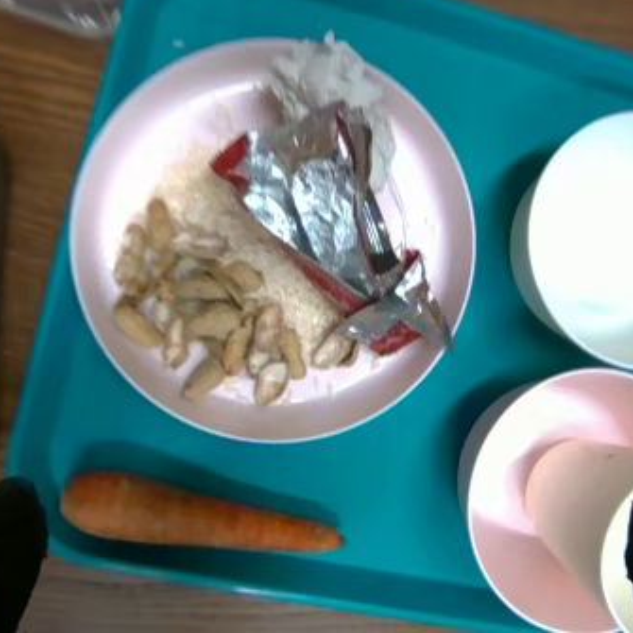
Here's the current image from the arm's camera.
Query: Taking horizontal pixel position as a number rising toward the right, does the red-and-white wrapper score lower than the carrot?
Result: no
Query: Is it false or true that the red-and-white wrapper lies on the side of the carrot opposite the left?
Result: true
